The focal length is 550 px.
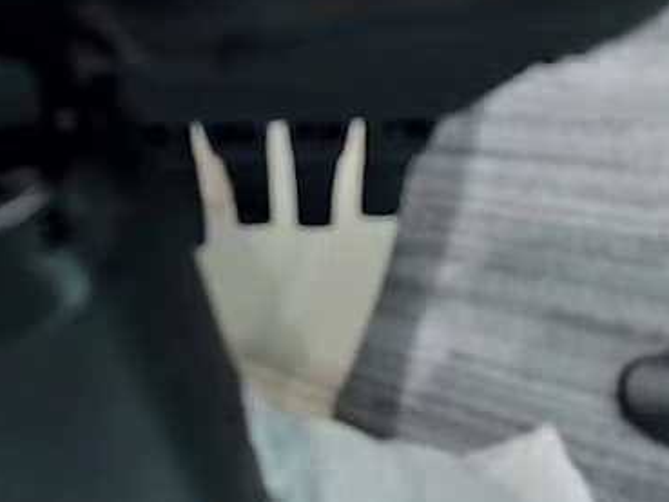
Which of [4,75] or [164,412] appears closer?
[4,75]

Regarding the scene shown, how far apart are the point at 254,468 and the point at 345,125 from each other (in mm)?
64

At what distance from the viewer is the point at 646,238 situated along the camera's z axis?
48.9 centimetres

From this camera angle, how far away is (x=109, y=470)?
0.239 ft

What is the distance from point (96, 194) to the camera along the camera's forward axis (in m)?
0.06

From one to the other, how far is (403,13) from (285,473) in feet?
0.41

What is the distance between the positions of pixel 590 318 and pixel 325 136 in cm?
46.2

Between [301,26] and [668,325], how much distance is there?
50.9 centimetres

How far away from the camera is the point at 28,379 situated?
0.193ft

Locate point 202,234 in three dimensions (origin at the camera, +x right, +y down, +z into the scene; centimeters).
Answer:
(-2.3, -0.3, 9.3)

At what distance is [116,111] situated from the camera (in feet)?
0.21

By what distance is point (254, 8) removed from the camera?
5.0cm

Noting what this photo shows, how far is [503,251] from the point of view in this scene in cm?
53.0

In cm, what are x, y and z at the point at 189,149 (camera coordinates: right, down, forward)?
(-2.4, -1.7, 8.9)

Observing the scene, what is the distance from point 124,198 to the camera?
0.07 metres

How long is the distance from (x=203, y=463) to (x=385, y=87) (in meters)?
0.06

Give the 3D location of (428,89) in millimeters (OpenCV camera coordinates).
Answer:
(11, -19, 62)

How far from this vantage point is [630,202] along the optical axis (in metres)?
0.50
